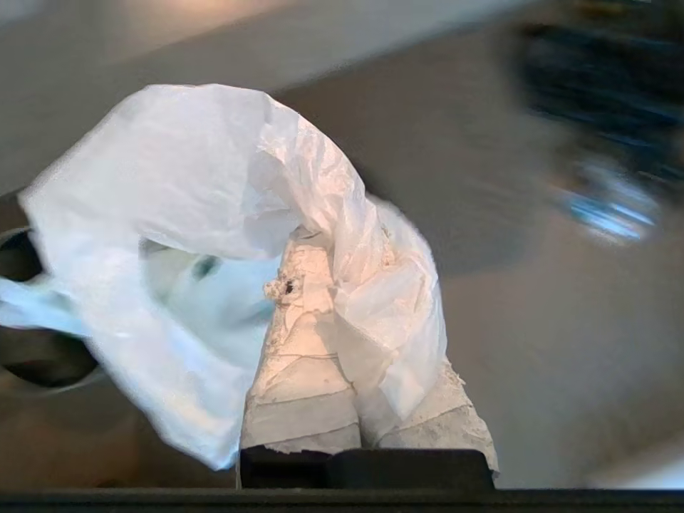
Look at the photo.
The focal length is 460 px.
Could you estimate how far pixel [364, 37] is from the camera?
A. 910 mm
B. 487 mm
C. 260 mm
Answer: A
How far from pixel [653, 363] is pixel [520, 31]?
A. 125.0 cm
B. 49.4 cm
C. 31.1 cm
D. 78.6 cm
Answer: D
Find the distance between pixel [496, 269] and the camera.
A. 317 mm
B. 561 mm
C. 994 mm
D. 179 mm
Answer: C
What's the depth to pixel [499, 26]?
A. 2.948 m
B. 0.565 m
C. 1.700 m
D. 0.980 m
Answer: D
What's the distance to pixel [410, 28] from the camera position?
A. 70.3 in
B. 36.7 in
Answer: B
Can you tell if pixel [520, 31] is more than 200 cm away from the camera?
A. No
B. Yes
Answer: A
